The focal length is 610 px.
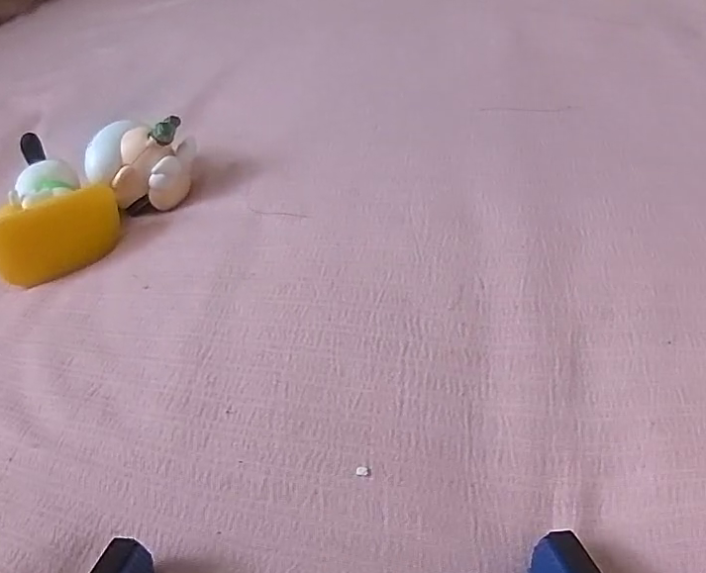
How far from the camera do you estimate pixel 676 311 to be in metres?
0.139

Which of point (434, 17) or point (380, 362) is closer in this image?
point (380, 362)

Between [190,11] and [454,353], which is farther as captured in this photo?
[190,11]

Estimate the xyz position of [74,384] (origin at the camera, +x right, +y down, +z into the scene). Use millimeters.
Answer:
(-73, 24, 147)

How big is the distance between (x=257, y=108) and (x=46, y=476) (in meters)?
0.183

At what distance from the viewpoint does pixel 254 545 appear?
0.107 meters

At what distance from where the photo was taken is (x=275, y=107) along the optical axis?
256mm

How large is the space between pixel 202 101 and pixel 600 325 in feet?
0.701

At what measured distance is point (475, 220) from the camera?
0.176m

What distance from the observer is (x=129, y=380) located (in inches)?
5.72

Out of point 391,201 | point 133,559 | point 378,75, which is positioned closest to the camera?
point 133,559

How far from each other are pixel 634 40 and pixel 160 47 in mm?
285

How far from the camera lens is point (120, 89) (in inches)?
12.45

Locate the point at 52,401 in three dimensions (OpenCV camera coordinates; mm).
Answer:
(-79, 28, 144)

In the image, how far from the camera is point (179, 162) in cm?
20.3

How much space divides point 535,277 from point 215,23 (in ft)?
1.080

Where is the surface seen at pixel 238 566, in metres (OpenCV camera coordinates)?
(-0.022, 0.052, 0.104)

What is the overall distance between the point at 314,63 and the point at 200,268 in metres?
0.160

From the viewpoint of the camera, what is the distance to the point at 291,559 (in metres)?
0.104

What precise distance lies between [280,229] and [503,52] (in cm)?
16.4

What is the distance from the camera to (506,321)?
0.144 meters

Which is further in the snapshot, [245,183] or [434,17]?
[434,17]

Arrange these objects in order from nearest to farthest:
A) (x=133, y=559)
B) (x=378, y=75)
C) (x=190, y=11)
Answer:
(x=133, y=559) < (x=378, y=75) < (x=190, y=11)
